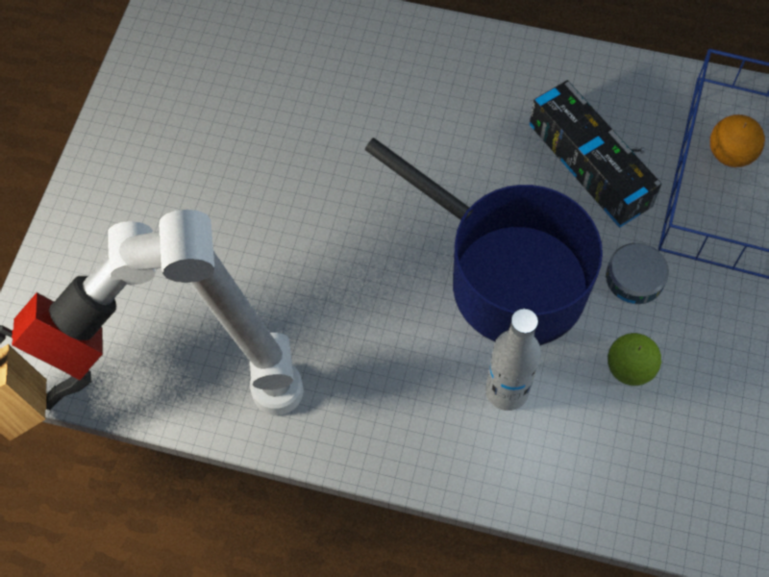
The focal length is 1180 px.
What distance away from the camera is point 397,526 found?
2.168 metres

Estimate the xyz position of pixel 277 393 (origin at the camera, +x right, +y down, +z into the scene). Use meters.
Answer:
(-0.143, 0.141, 1.570)

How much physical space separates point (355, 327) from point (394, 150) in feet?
0.987

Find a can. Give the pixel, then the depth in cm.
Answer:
(636, 273), 165.9 cm

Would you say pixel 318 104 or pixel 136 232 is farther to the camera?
pixel 318 104

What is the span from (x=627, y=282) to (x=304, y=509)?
83.5cm

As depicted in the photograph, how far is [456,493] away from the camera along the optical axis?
5.103 feet

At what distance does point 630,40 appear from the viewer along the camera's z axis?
2.654 metres

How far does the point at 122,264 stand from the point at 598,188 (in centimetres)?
72.0

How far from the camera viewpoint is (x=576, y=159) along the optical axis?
68.22 inches

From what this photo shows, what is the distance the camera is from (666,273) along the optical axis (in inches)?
65.31

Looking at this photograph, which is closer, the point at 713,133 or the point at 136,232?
the point at 136,232

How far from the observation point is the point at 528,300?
65.94 inches

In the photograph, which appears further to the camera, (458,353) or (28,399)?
(458,353)

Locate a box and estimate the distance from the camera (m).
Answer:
(594,153), 1.707 m

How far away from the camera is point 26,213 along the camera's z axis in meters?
2.463

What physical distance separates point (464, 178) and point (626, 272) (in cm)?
28.5

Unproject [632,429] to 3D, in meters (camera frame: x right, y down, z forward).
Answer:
(0.336, 0.191, 1.594)

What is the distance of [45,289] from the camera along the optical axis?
66.51 inches
